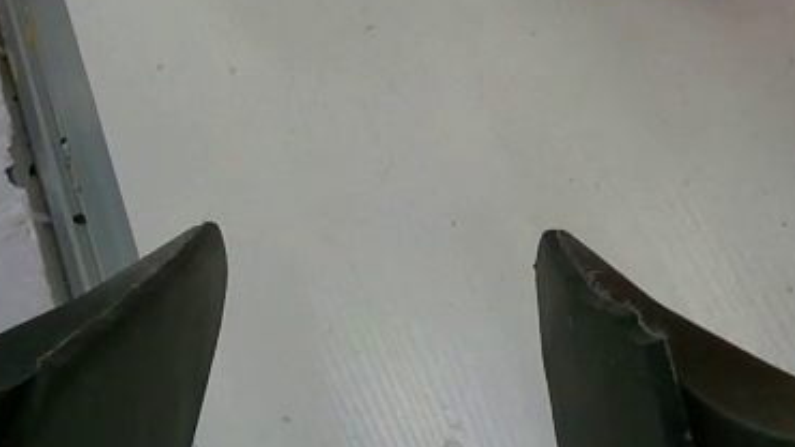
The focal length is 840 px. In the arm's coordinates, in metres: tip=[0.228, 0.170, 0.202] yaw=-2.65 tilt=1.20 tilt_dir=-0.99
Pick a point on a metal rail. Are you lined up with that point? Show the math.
Metal rail: pixel (7, 59)
Where the gripper would land if it went straight down: (505, 340)
Error right in the image ≈ -0.250 m
Error up in the image ≈ 0.141 m
Image right, in the arm's axes = (cos(yaw), sin(yaw)) = (cos(-2.65), sin(-2.65)) = (-0.882, -0.472)
Image up, in the arm's axes = (-sin(yaw), cos(yaw)) = (0.472, -0.882)
Move = error right × image right + error up × image up = -0.250 × (-0.882, -0.472) + 0.141 × (0.472, -0.882) = (0.287, -0.006) m
Target = tip + move = (0.228, 0.170) + (0.287, -0.006) = (0.515, 0.164) m
Length of the move = √(0.287² + (-0.006)²) = 0.287 m
Lined up (within 0.02 m)? 0.287 ≥ 0.02, so no
